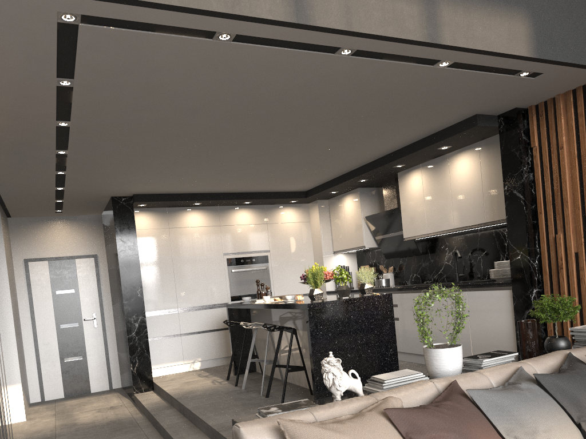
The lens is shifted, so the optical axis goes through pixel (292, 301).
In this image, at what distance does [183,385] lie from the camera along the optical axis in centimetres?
601

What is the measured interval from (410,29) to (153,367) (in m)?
5.34

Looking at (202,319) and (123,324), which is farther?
(202,319)

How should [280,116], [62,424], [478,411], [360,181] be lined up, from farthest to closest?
[360,181]
[62,424]
[280,116]
[478,411]

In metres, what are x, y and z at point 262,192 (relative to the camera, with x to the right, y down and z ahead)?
(-0.43, -1.53, 7.05)

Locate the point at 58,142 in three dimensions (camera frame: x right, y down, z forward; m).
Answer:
(-1.88, -1.27, 4.00)

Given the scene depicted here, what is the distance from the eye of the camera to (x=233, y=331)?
6331mm

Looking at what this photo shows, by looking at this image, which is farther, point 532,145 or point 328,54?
point 532,145

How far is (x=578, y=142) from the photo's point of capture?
13.1ft

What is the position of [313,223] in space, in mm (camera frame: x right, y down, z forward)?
(325, -1209, 7783)

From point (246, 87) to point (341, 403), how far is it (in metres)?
2.20

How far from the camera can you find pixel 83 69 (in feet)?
9.13

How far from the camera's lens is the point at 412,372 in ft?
8.95

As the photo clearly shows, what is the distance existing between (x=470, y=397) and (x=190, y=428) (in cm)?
287

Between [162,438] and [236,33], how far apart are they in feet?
11.7

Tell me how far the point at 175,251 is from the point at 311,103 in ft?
12.5

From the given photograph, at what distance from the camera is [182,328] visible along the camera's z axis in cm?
700

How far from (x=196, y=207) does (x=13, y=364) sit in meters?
3.08

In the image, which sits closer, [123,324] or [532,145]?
[532,145]

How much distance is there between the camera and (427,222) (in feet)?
18.8

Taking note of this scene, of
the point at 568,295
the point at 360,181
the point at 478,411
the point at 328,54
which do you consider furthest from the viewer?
the point at 360,181

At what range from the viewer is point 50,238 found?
7260 millimetres

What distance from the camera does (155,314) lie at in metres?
6.85
